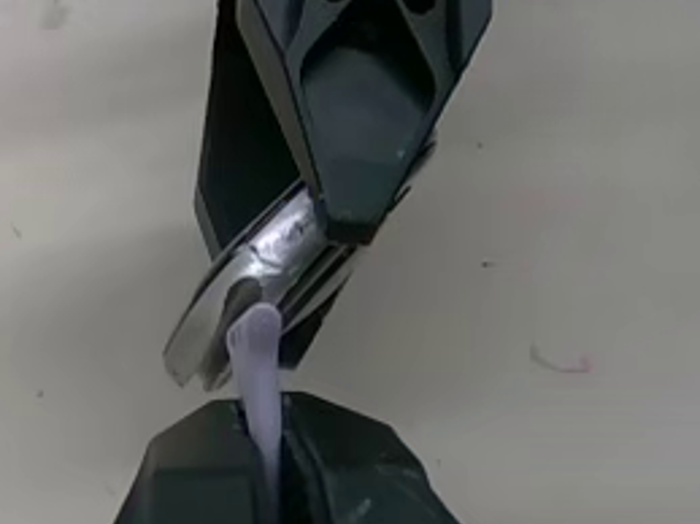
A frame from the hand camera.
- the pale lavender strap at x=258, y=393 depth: 9 centimeters
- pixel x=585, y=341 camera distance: 21 centimeters
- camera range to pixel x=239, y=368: 10 centimeters
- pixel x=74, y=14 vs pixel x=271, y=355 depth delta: 21 centimeters
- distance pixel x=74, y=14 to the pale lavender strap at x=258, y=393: 25 centimeters
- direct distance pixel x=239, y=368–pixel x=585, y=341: 13 centimeters
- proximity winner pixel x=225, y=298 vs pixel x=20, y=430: pixel x=225, y=298
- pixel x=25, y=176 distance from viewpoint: 27 centimeters
